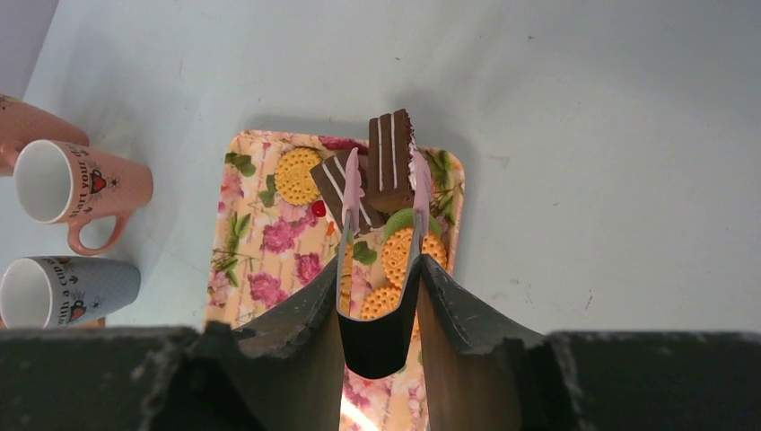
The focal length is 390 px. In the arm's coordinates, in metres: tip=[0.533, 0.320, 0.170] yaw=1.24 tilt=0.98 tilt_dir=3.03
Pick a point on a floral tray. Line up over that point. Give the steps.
Floral tray: pixel (275, 242)
Where the gripper would land: (447, 250)
Error right in the image ~ -0.150 m
Error up in the image ~ 0.007 m
Image right, in the arm's axes = (cos(yaw), sin(yaw)) = (cos(1.24), sin(1.24)) = (0.325, 0.946)
Image up, in the arm's axes = (-sin(yaw), cos(yaw)) = (-0.946, 0.325)
Move = error right * image right + error up * image up = -0.150 * (0.325, 0.946) + 0.007 * (-0.946, 0.325) = (-0.055, -0.140) m
Target = tip + move = (0.533, 0.320) + (-0.055, -0.140) = (0.478, 0.180) m
Distance to move = sqrt((-0.055)**2 + (-0.140)**2) = 0.150 m
Lined up before moving (within 0.02 m)? 0.150 >= 0.02, so no
